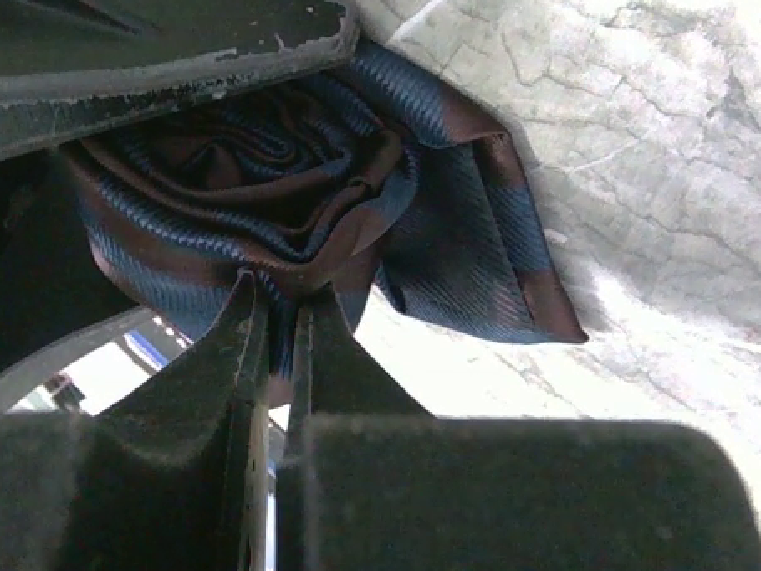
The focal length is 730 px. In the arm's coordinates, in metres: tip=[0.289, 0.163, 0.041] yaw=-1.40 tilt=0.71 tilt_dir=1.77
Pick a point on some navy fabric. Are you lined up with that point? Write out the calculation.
Navy fabric: at (338, 180)
Spot straight below the gripper: (394, 188)
Gap right in the image ~ 0.001 m
Gap up in the image ~ 0.024 m
Image right, in the arm's axes = (cos(yaw), sin(yaw)) = (cos(-1.40), sin(-1.40)) = (0.170, -0.985)
Image up, in the arm's axes = (-sin(yaw), cos(yaw)) = (0.985, 0.170)
Move = gap right * image right + gap up * image up = 0.001 * (0.170, -0.985) + 0.024 * (0.985, 0.170) = (0.024, 0.003) m
Target = tip + move = (0.289, 0.163) + (0.024, 0.003) = (0.313, 0.166) m
Distance to move = sqrt(0.024**2 + 0.003**2) = 0.024 m
Lined up (within 0.02 m)? 0.024 >= 0.02, so no
